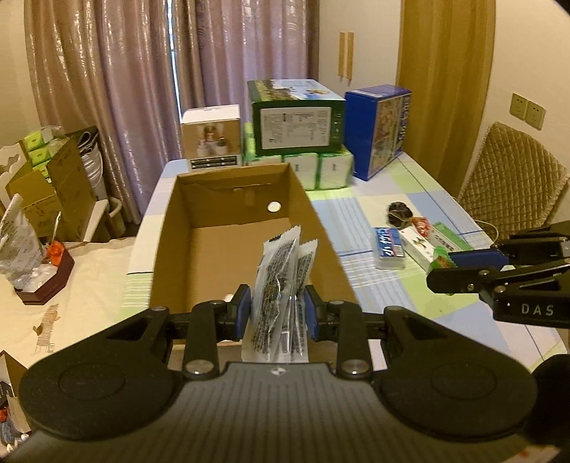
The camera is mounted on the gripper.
The difference in camera distance, the surface at (248, 13) minus the surface at (479, 166), is 23.0 cm.
The difference in camera distance, the surface at (125, 46) minus the surface at (215, 122), is 53.2 cm.
The difference in camera distance, the surface at (207, 12) minus the surface at (299, 222), is 59.8 cm.
